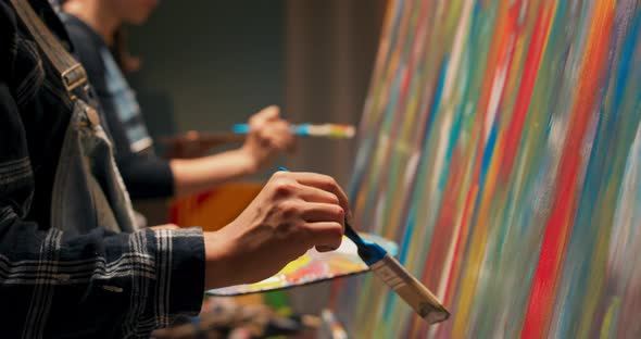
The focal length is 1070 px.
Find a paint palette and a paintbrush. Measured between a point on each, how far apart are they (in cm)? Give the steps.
Paint palette: at (311, 268), depth ≈ 119.4 cm
Paintbrush: at (398, 276), depth ≈ 99.4 cm
Offset in the image plane ≈ 8.3 cm
Depth offset = 119.4 - 99.4 = 20.0 cm
Straight-line distance = √(offset in the image plane² + depth offset²) = √(8.3² + 20.0²) = 21.7 cm
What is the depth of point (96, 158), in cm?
117.7
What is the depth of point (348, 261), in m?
1.211
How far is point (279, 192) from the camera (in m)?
0.938
